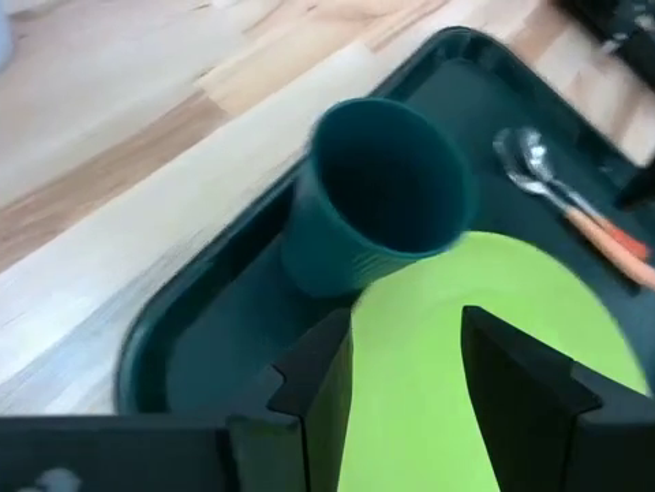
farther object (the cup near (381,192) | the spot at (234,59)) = spot at (234,59)
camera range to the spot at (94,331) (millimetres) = 234
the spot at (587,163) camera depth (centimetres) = 43.0
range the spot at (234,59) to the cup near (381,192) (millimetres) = 160
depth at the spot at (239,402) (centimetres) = 6.4
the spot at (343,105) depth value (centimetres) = 20.0
